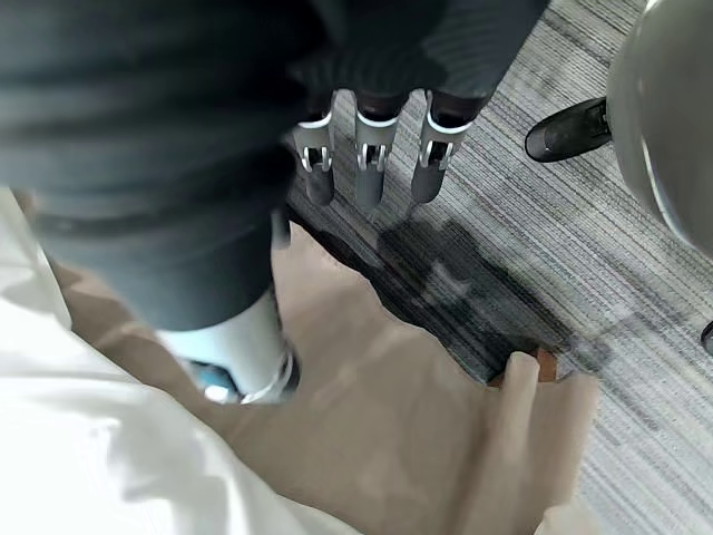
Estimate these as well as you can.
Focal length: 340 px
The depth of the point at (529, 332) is 61 cm.
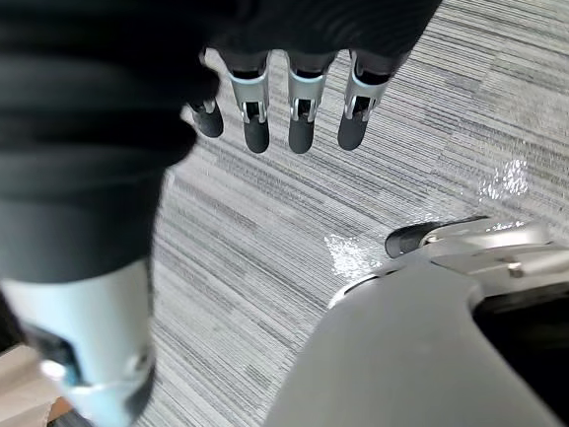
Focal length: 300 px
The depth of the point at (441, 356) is 10 cm.
